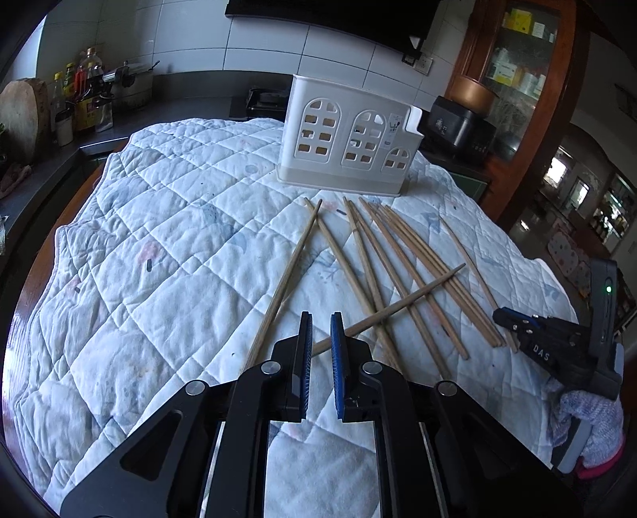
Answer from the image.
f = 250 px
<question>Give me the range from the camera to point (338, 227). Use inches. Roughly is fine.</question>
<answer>Estimated at 11 in.</answer>
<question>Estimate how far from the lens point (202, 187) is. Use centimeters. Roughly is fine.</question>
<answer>Depth: 27 cm.</answer>
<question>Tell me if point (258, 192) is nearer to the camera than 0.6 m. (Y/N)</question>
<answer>Y</answer>
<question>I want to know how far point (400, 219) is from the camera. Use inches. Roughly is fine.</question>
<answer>It's roughly 12 in from the lens.</answer>
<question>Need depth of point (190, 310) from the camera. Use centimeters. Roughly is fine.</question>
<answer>Somewhere near 16 cm.</answer>
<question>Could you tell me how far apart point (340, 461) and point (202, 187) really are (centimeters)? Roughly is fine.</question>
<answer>Approximately 31 cm.</answer>
